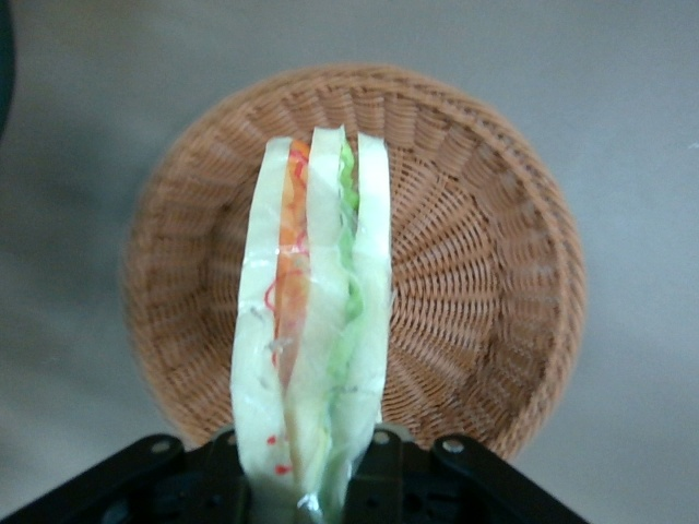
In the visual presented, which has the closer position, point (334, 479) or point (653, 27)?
point (334, 479)

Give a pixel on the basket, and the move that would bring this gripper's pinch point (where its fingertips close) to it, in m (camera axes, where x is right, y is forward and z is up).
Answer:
[470, 274], offset (0.095, 0.133, 0.048)

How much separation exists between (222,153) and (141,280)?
10.0 cm

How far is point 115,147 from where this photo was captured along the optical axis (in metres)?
0.317

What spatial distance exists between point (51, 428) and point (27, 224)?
17.7 centimetres

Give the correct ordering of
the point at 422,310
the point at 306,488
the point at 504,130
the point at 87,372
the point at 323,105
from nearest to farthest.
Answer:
the point at 306,488 < the point at 504,130 < the point at 323,105 < the point at 422,310 < the point at 87,372

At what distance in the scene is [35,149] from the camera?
1.058 feet

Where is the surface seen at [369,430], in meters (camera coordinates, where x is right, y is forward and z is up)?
(0.004, 0.102, -0.039)

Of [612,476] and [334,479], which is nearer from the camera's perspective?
[334,479]

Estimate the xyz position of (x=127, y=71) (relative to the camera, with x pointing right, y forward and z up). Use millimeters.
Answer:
(-164, 306, 143)

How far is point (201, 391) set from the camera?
0.310 metres

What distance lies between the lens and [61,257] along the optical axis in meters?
0.337

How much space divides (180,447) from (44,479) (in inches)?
14.80

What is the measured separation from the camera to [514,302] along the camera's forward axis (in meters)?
0.289

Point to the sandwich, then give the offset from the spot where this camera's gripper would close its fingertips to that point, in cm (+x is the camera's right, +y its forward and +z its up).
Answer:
[315, 328], offset (0.3, -6.4, 3.8)

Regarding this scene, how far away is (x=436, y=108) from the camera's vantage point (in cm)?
24.4

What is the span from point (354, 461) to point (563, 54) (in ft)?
0.977

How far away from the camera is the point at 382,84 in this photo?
245 mm

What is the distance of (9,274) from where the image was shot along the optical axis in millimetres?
343
